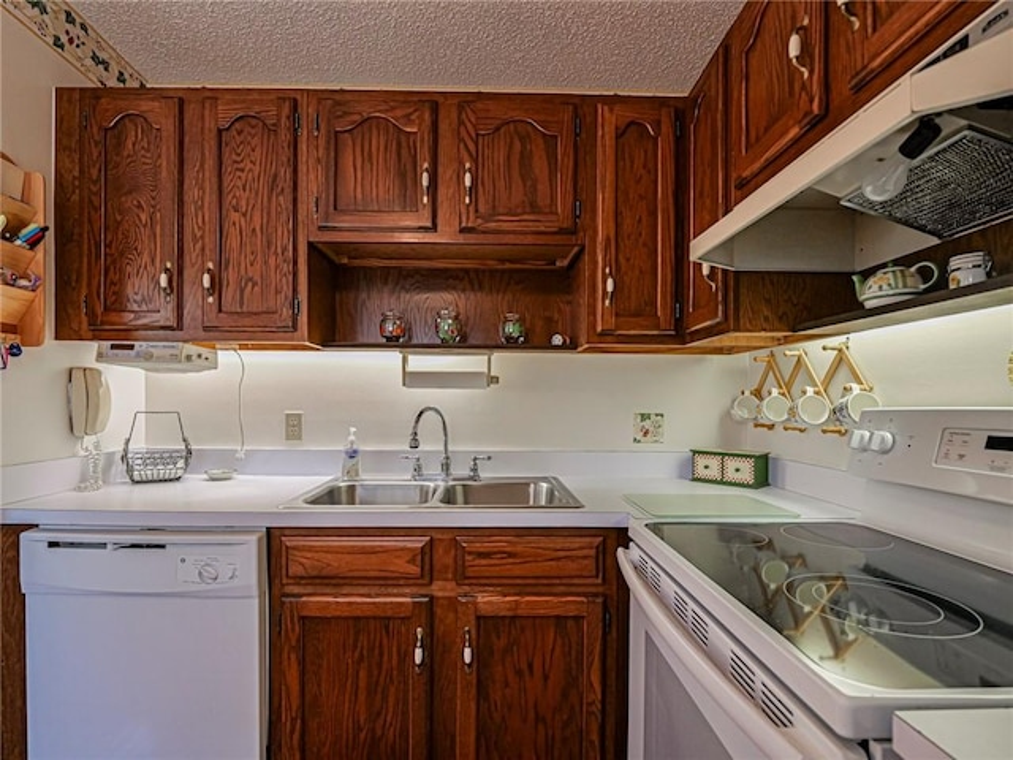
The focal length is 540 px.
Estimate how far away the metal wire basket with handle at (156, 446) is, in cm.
187.2
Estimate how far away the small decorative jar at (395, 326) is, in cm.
196.5
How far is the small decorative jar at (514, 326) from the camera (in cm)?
199.4
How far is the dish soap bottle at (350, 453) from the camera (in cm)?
194.1
